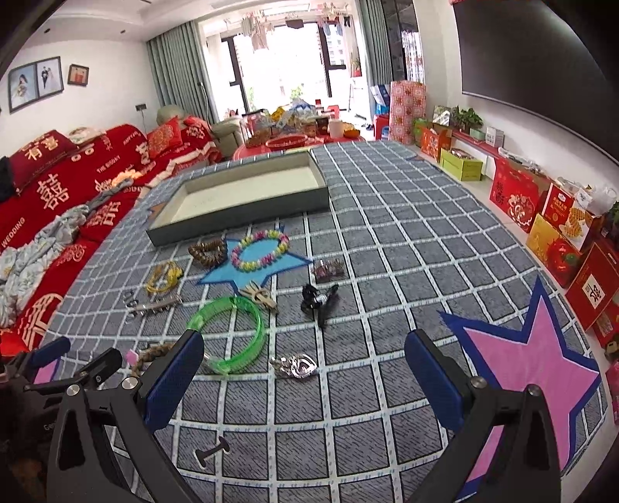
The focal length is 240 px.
The distance between the camera and the point at x=338, y=420 comes out to 5.2 inches.
The empty grey tray seen at x=247, y=209 sits 12.4 inches from the camera.
The distance between the lens and the point at x=114, y=167 is 53.8 inches.
Measured point to point, the black clip seen at x=318, y=302 and the empty grey tray seen at x=247, y=209 are 7.1 inches apart.
The distance between the camera and the point at x=300, y=66 comes out to 133.1 inches.
The distance between the camera and the black clip seen at x=318, y=302 comes out to 7.9 inches.
Between the point at x=354, y=266 and the point at x=412, y=197, the one lying at greater depth is the point at x=412, y=197.
